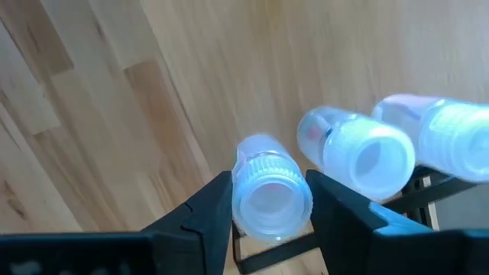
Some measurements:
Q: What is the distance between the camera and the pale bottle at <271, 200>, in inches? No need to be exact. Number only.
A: 4
